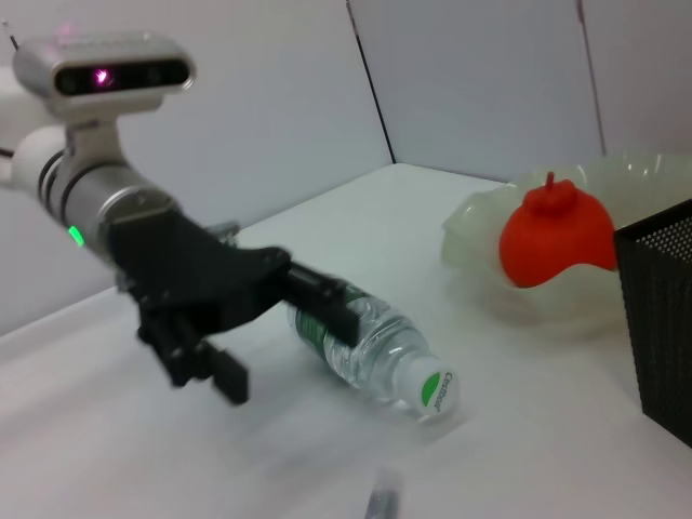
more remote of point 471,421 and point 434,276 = point 434,276
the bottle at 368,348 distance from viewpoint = 41.6 centimetres
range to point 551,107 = 62.4 centimetres
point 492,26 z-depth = 64.8 centimetres
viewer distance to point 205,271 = 34.2 centimetres
